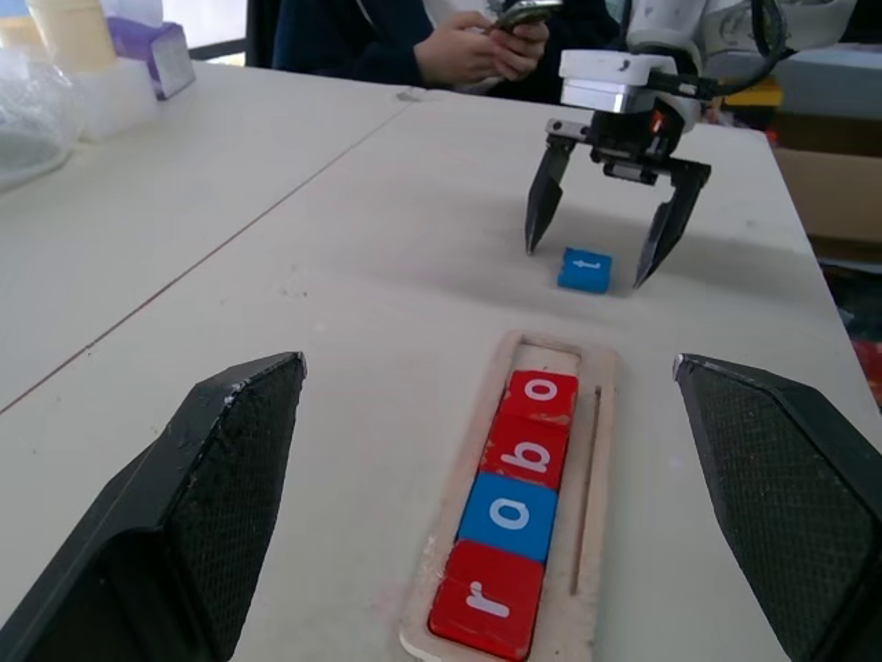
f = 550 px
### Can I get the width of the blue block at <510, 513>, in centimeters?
Around 3.2 centimeters

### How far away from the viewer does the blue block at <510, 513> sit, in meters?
Around 0.198 meters

